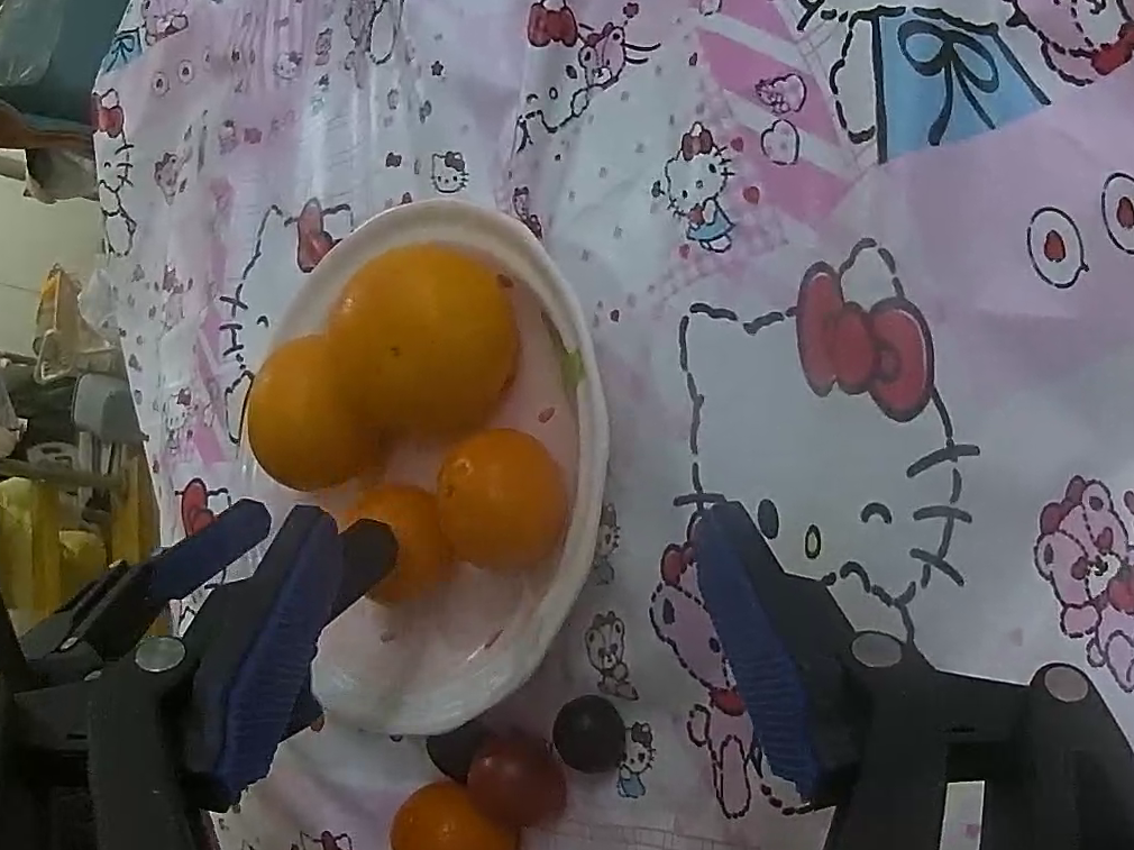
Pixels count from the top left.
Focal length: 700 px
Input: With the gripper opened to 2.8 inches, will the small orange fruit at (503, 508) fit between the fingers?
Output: yes
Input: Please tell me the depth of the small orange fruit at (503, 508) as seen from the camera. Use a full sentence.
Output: The small orange fruit at (503, 508) lies at roughly 19.8 centimeters from the camera.
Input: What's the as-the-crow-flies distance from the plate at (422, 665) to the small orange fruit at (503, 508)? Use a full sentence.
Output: The straight-line distance between the plate at (422, 665) and the small orange fruit at (503, 508) is 8.3 centimeters.
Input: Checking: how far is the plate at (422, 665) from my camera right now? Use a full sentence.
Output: The plate at (422, 665) appears at a camera distance of 23.1 centimeters.
